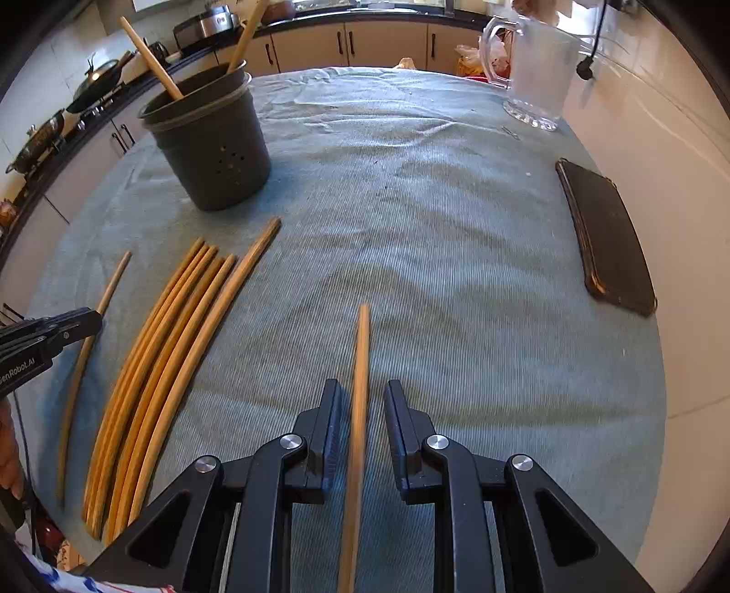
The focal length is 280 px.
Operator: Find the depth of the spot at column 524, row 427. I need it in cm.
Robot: 11.4 cm
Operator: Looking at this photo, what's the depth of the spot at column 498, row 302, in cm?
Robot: 14.3 cm
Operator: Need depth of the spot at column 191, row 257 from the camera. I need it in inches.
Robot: 6.6 in
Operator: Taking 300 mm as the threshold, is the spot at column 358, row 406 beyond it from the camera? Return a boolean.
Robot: False
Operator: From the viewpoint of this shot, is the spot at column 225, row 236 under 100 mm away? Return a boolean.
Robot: False
